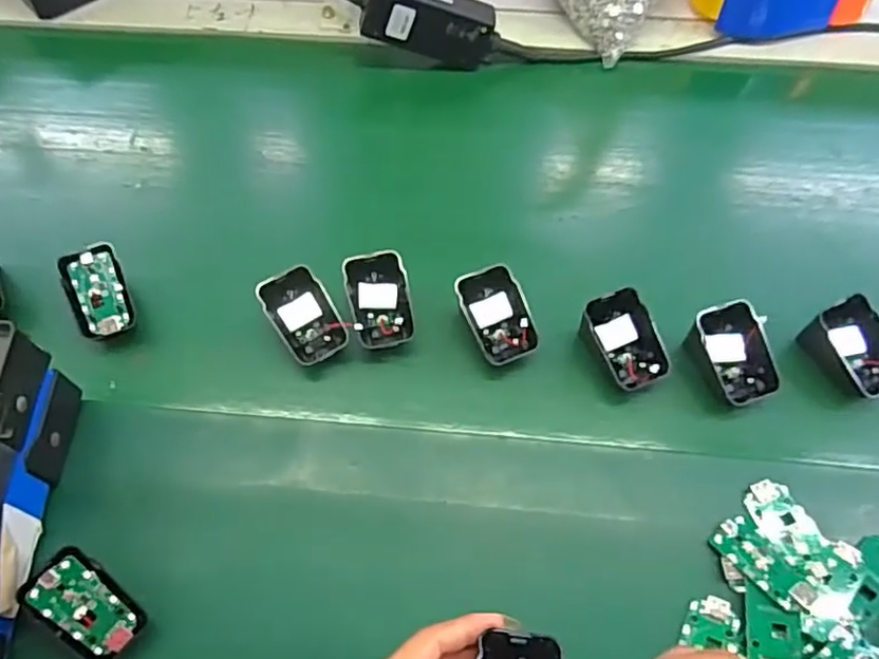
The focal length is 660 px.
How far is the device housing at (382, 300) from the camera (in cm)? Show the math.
Edge pixels: (369, 253), (389, 348)
Real size ≈ 7.2 cm
Apparent size = √((389 - 369)² + (348 - 253)²) = 97 px
Depth = focal length × real size / apparent size = 660 × 7.2 / 97 = 49.0 cm
